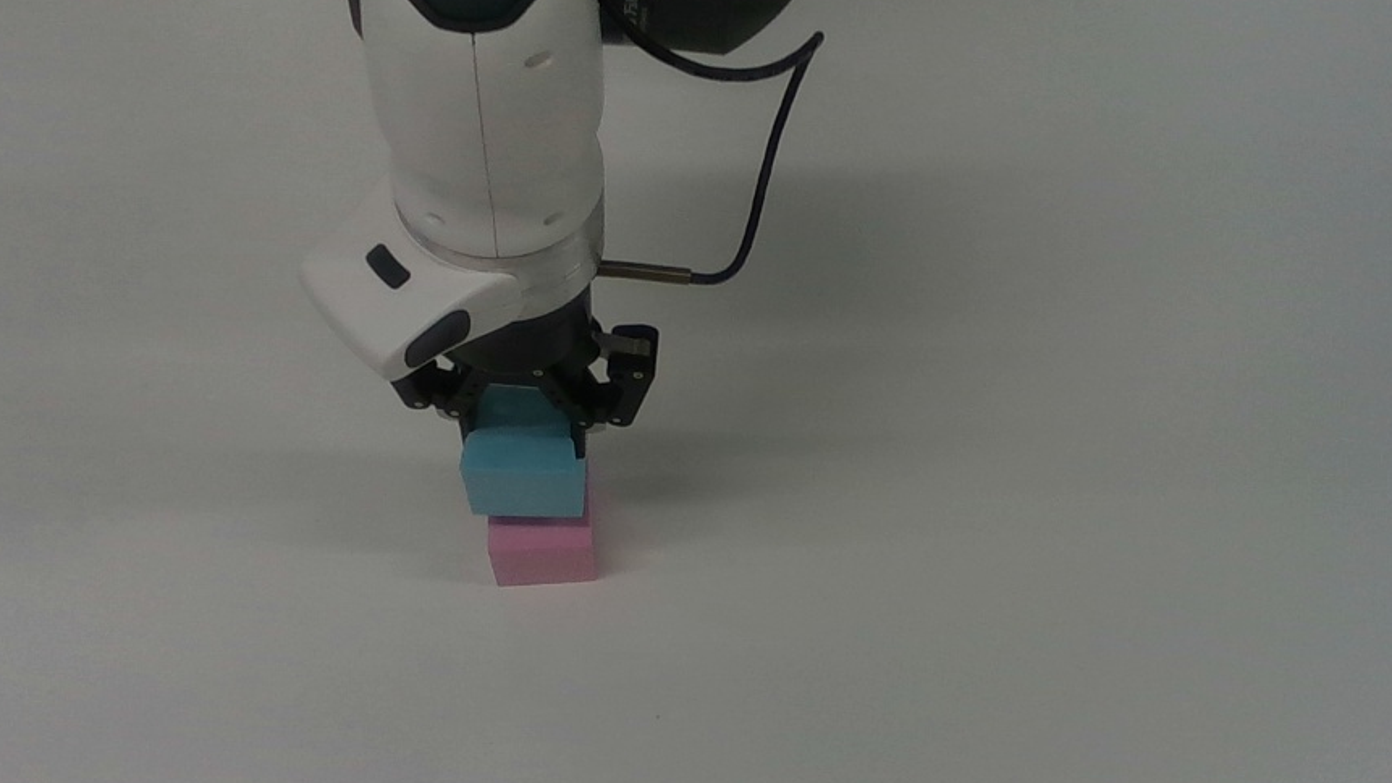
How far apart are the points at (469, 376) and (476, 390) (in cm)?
1.8
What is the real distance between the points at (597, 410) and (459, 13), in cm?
30.3
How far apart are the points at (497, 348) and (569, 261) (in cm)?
7.0
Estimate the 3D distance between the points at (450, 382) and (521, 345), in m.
0.119
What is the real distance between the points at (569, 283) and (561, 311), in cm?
2.9
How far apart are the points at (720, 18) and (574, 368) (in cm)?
19.7
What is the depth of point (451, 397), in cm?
72.7
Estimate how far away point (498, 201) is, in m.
0.542
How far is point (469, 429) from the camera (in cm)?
76.9
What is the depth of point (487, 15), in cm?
47.1
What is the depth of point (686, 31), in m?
0.583
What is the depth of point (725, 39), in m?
0.594
